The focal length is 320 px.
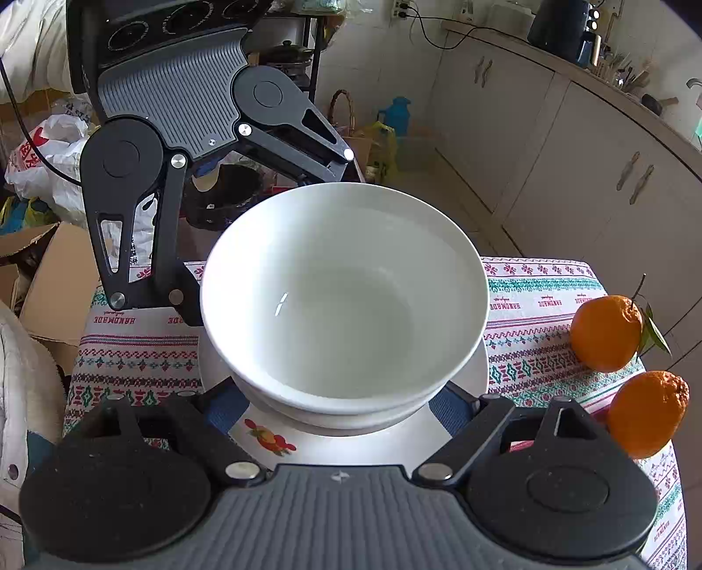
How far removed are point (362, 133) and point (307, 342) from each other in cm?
116.5

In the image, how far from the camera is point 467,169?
4.432 feet

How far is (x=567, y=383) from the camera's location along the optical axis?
24.4 centimetres

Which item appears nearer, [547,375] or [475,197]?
[547,375]

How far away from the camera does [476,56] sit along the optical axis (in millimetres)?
1052

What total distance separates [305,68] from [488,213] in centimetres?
100.9

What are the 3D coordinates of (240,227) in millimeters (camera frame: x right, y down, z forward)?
(-41, -30, 129)

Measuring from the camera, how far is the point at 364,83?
135.9 cm

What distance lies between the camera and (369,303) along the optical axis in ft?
0.498

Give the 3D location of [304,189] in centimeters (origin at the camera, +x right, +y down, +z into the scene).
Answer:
(-1.6, -5.1, 14.3)

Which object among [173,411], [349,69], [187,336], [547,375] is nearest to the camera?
[173,411]

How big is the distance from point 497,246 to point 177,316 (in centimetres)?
128.1

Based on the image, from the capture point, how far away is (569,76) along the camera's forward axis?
660 millimetres

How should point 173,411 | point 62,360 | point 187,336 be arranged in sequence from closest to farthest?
point 173,411 < point 187,336 < point 62,360

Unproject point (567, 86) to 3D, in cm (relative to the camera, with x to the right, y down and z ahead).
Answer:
(74.2, -70.2, 69.2)

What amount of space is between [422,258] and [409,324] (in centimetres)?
3.0

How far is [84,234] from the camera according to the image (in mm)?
591

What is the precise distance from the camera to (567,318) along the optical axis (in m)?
0.296

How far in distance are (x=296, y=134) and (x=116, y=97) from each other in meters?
0.103

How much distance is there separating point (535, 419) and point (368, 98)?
5.623 ft

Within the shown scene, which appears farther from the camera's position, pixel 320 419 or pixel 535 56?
pixel 535 56

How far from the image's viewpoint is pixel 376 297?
153 millimetres

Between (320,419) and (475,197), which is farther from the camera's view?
(475,197)
